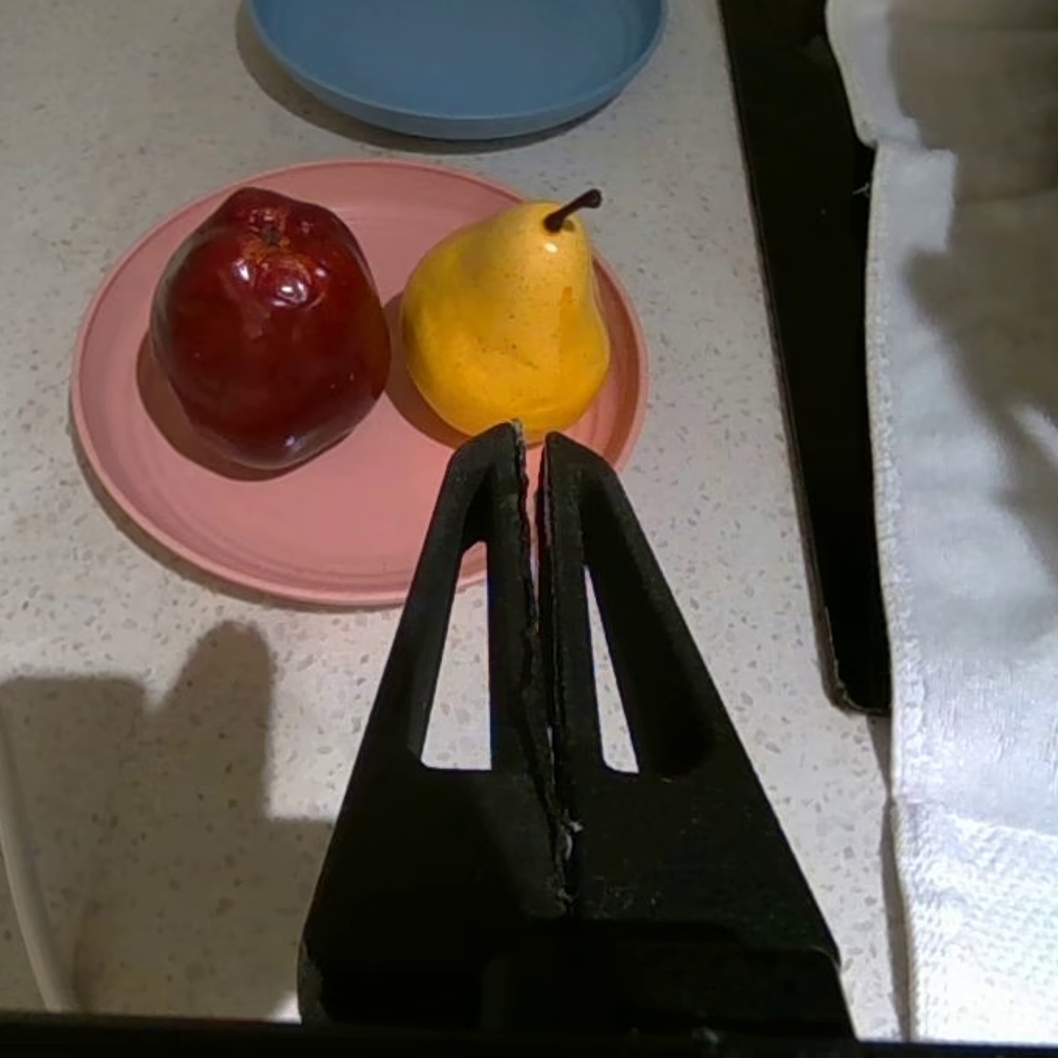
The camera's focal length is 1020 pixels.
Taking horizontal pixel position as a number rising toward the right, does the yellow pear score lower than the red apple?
no
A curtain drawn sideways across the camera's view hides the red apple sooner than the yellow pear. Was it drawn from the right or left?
left
